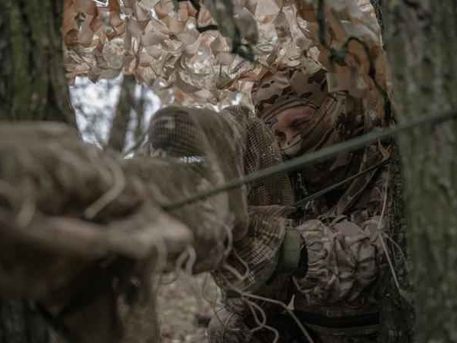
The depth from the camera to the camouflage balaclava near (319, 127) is 2.099 meters.
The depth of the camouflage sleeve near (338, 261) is 1.804 meters.
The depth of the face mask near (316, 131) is 2.101 meters.
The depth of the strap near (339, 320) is 1.965 meters.
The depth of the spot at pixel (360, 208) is 2.043 meters.
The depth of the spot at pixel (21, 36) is 1.459 meters.
